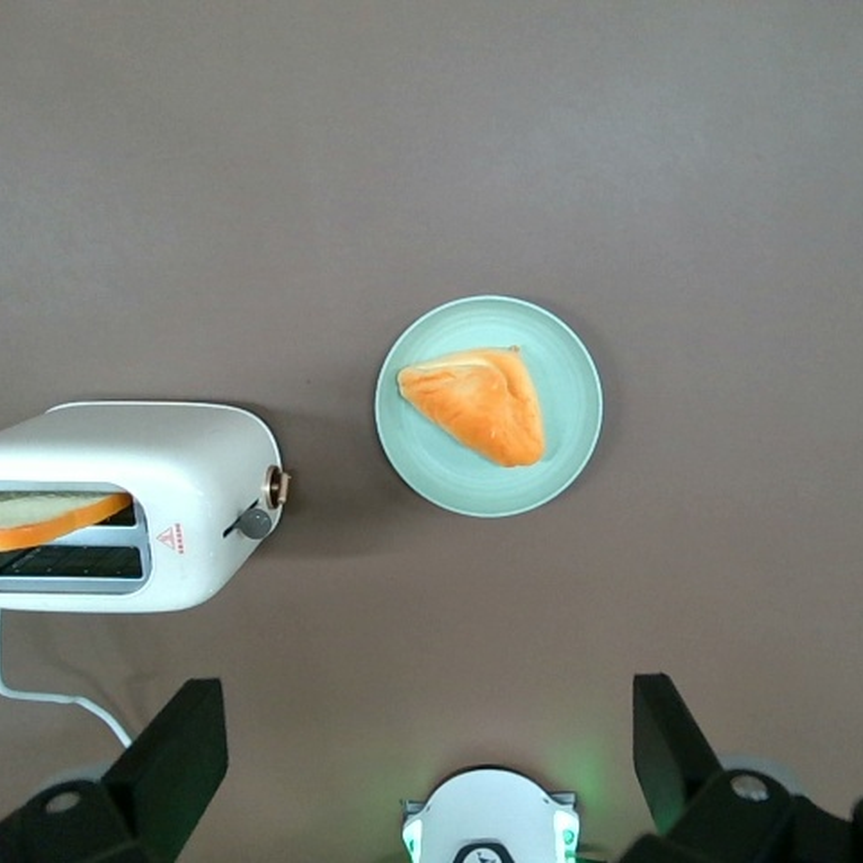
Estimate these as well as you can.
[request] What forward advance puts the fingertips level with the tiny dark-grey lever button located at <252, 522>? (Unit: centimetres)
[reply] 36.1 cm
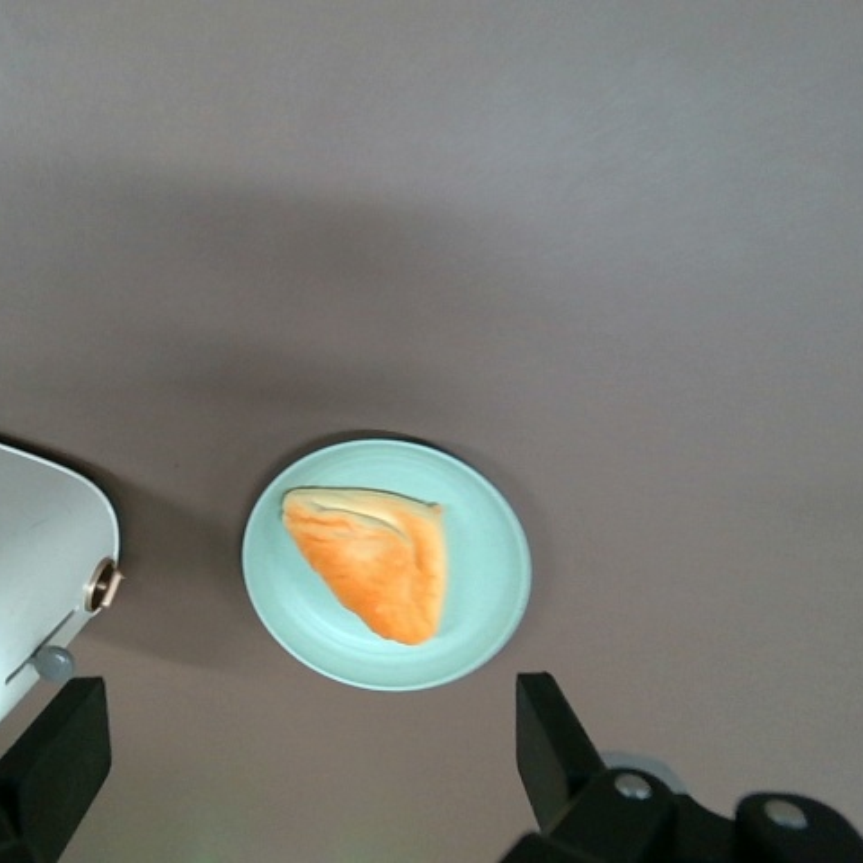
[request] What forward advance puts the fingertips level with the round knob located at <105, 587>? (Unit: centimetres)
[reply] 32.6 cm
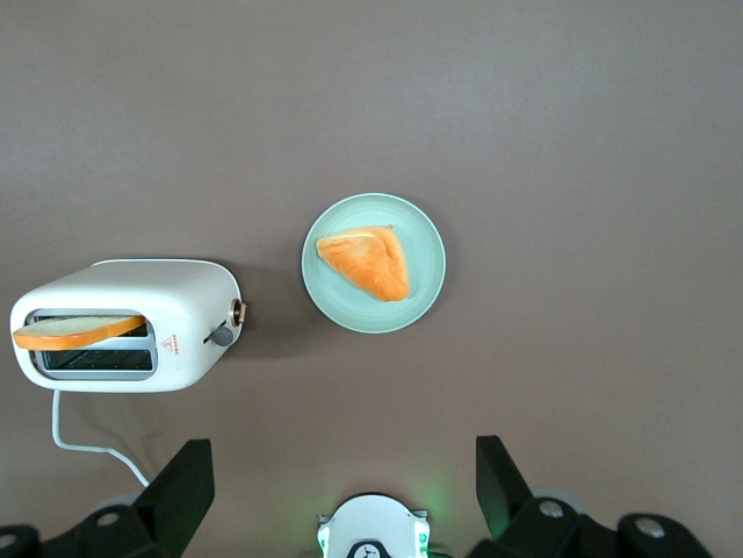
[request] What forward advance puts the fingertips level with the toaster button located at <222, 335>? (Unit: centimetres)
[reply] 37.2 cm
